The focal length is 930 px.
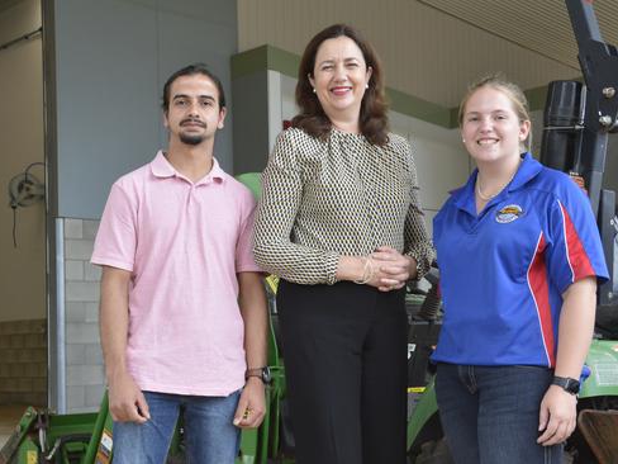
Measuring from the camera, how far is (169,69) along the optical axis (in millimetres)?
10292

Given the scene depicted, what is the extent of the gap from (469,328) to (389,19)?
1131 cm

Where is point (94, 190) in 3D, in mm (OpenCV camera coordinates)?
(-2225, -427, 9591)

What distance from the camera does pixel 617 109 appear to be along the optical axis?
2669 millimetres

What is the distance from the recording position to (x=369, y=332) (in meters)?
2.31

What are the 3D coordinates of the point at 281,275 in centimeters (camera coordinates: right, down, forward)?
(-7, 11, 228)

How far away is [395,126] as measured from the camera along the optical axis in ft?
40.9

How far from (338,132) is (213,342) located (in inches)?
25.0

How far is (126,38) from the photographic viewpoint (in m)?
9.89

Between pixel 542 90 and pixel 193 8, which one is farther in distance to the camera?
pixel 542 90

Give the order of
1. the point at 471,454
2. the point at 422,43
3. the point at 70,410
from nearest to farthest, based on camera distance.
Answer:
the point at 471,454
the point at 70,410
the point at 422,43

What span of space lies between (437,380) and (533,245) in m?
0.42

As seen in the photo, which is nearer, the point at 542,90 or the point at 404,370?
the point at 404,370

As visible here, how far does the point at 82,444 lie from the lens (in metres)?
3.57

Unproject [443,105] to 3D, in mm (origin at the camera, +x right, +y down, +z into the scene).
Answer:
(2005, -1874, 13806)

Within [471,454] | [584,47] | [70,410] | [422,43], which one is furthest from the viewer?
[422,43]

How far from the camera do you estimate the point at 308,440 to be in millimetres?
2268

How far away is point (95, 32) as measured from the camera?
9.61m

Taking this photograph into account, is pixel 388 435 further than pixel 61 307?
No

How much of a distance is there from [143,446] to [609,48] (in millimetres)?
1743

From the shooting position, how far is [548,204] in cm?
209

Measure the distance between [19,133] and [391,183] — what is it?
33.5ft

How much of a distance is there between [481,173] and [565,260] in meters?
0.34
